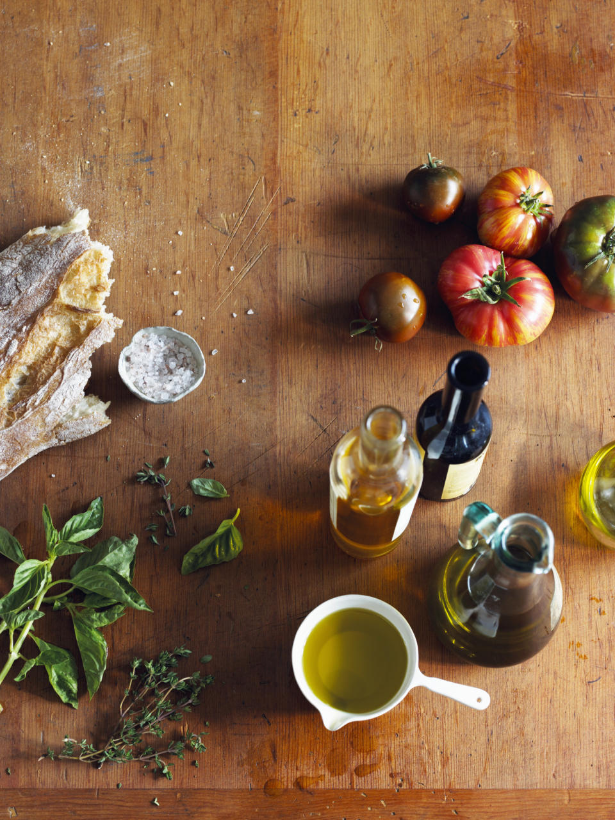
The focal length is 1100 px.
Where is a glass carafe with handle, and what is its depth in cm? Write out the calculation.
Location: (496, 588)
Edge pixels: (486, 665), (509, 516)
Apparent size = √((509 − 486)² + (665 − 516)²) = 151 px
Actual size ≈ 10.3 cm
Distance from the camera = focal length × actual size ÷ apparent size = 1100 × 10.3 ÷ 151 = 75.0 cm
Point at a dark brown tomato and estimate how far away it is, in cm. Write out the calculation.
Location: (391, 308)
Edge pixels: (352, 334), (418, 285)
Apparent size = √((418 − 352)² + (334 − 285)²) = 82 px
Actual size ≈ 6.3 cm
Distance from the camera = focal length × actual size ÷ apparent size = 1100 × 6.3 ÷ 82 = 84.5 cm
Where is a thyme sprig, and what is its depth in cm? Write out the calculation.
Location: (146, 717)
Edge pixels: (93, 764), (200, 672)
Apparent size = √((200 − 93)² + (764 − 672)²) = 141 px
Actual size ≈ 10.5 cm
Distance from the camera = focal length × actual size ÷ apparent size = 1100 × 10.5 ÷ 141 = 81.9 cm
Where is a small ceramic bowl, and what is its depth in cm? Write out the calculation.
Location: (181, 341)
Edge pixels: (120, 375), (202, 352)
Apparent size = √((202 − 120)² + (375 − 352)²) = 85 px
Actual size ≈ 6.7 cm
Distance from the camera = focal length × actual size ÷ apparent size = 1100 × 6.7 ÷ 85 = 86.7 cm
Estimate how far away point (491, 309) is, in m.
0.838
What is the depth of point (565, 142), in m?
0.905
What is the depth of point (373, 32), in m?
0.922
